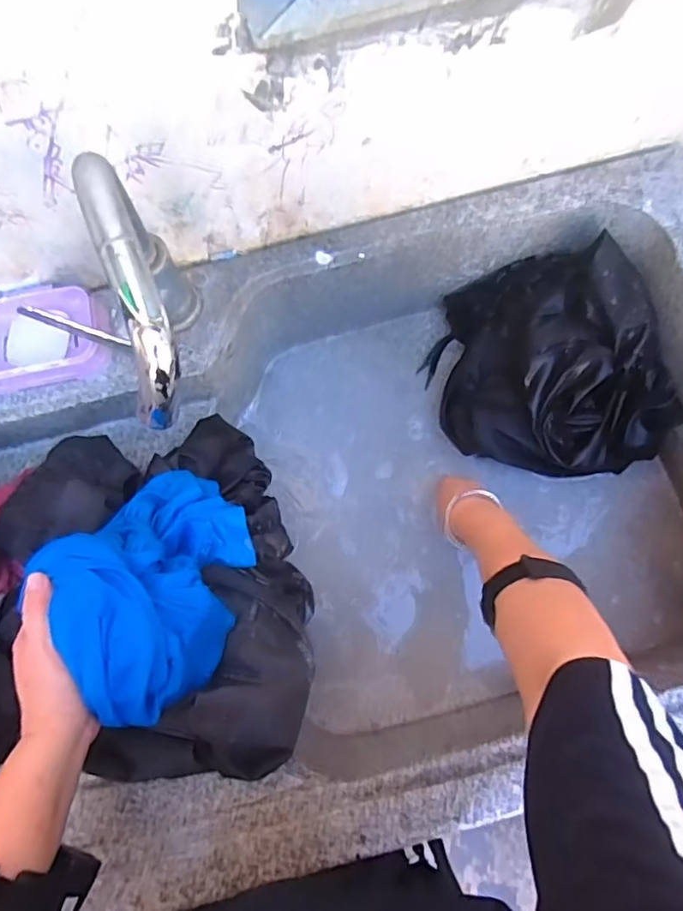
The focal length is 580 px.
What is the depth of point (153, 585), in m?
0.40
